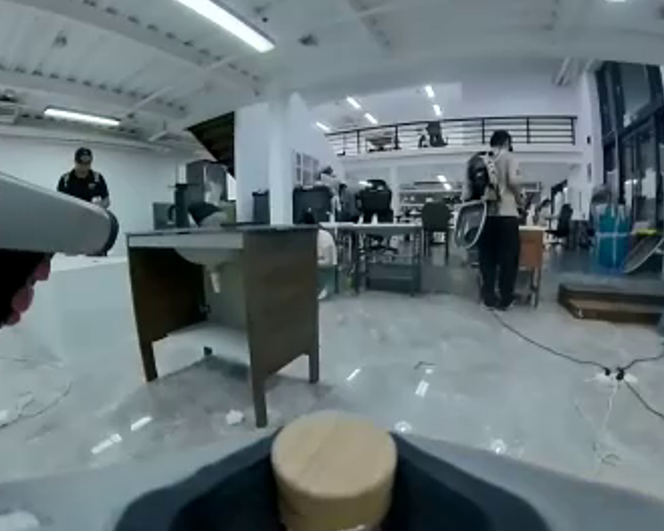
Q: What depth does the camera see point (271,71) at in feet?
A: 13.1
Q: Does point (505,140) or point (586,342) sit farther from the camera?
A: point (505,140)
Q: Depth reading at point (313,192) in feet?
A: 14.1
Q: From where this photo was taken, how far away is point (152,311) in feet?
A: 4.7
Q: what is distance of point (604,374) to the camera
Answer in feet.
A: 4.3
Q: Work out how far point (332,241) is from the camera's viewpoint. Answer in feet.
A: 10.1
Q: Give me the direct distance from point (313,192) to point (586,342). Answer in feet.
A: 11.9
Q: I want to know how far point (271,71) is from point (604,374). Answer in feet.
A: 16.3
